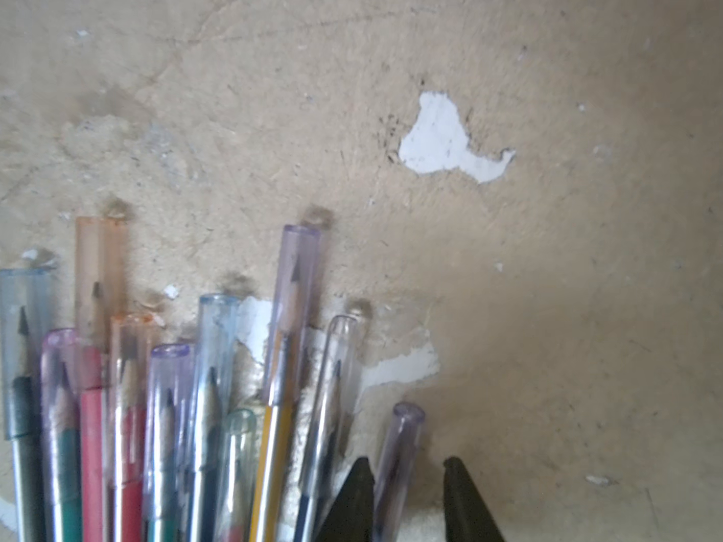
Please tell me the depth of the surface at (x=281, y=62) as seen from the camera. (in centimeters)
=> 10.3
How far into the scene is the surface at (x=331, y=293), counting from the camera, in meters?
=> 0.103
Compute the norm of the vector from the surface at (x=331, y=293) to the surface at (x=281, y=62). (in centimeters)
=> 6.3
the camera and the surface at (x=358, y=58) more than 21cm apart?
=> No.
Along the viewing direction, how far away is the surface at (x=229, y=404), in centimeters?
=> 10.7
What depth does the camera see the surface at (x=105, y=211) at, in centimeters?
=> 11.5
